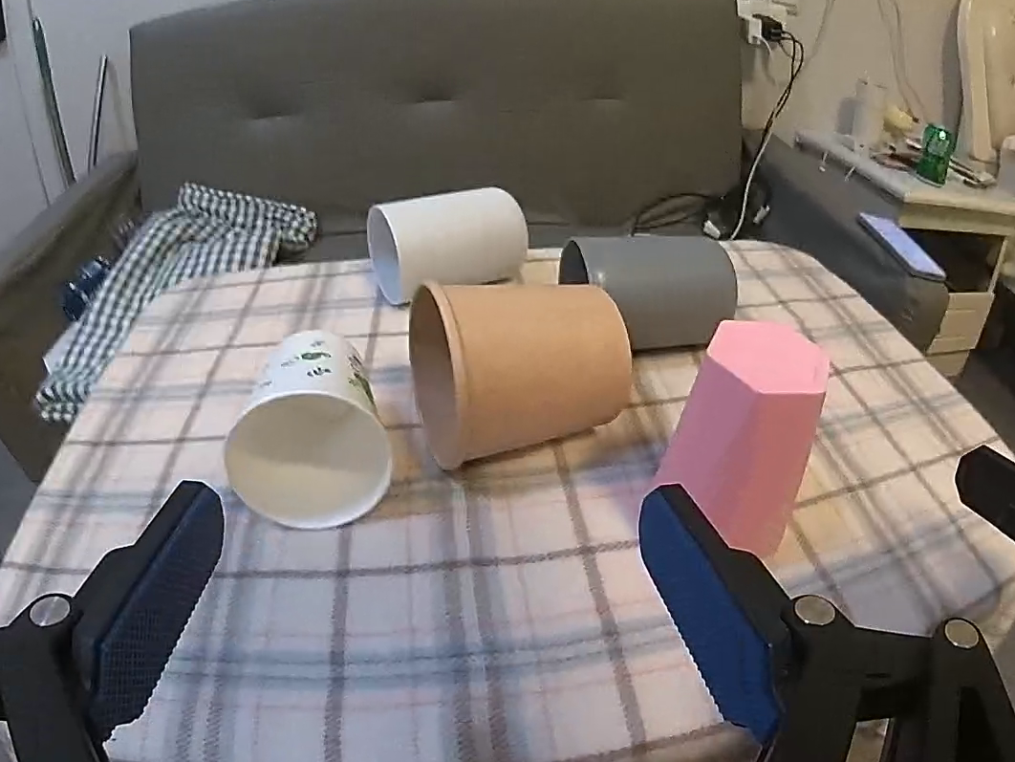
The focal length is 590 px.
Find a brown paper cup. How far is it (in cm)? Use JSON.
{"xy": [511, 363], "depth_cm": 24.0}
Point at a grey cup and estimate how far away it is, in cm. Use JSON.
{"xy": [671, 286], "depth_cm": 31.6}
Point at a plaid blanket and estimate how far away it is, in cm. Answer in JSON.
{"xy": [464, 665], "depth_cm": 18.9}
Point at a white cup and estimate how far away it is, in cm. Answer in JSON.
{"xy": [305, 454], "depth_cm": 24.9}
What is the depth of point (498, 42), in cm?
90.8
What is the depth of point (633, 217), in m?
1.006
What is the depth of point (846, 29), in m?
0.929
